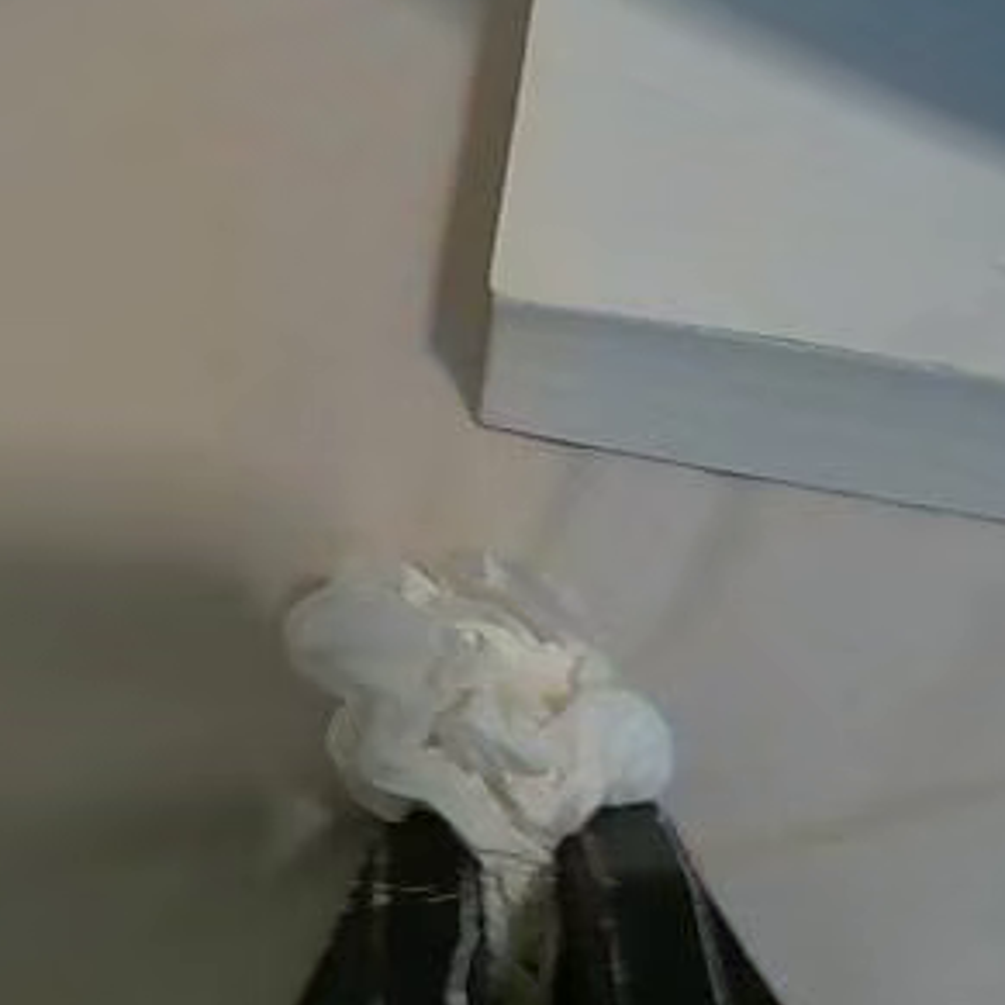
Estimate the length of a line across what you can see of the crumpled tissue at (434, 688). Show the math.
Actual size ≈ 2.3 cm
Edge pixels: (326, 580), (578, 832)
Size in the image = √((578 − 326)² + (832 − 580)²) = 356 px
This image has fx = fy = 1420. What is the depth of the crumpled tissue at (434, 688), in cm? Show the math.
Depth = focal length × actual size ÷ size in the image = 1420 × 2.3 ÷ 356 = 9.2 cm
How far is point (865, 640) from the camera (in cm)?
11.7
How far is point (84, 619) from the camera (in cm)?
11.0
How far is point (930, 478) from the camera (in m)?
0.12
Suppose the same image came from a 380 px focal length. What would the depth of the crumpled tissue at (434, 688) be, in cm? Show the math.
Depth = focal length × actual size ÷ size in the image = 380 × 2.3 ÷ 356 = 2.5 cm
